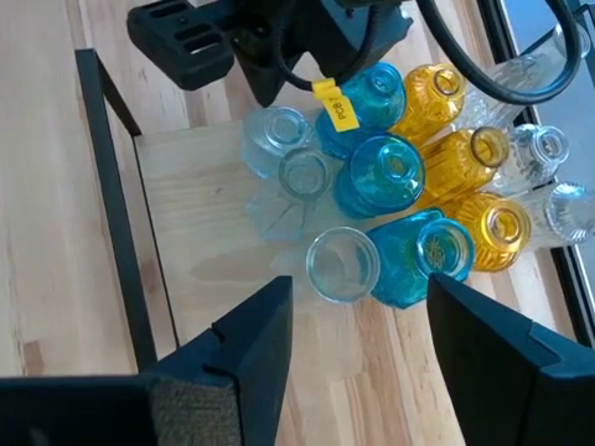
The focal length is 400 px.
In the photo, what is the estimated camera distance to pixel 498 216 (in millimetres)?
322

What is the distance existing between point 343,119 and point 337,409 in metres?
0.319

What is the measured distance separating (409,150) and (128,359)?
31.8 centimetres

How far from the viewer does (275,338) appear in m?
0.081

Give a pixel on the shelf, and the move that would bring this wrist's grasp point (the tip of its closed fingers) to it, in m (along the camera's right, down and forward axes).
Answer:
(187, 212), offset (-0.117, -0.028, 0.267)

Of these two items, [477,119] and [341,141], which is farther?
[477,119]

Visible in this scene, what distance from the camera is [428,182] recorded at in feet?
1.195

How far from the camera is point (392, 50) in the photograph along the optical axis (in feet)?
1.640

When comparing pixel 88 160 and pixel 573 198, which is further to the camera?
pixel 88 160

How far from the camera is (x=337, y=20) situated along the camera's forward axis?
212 mm

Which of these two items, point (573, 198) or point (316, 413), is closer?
point (573, 198)

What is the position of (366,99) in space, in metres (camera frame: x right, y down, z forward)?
(0.056, -0.099, 0.321)

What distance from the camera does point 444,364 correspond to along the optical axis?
0.092 meters

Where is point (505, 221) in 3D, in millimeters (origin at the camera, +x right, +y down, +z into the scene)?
(172, -2, 322)

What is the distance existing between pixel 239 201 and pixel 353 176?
0.384 feet

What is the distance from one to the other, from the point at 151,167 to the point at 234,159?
0.075 meters

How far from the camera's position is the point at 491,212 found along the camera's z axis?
32.3 centimetres

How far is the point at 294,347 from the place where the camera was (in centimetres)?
41.6
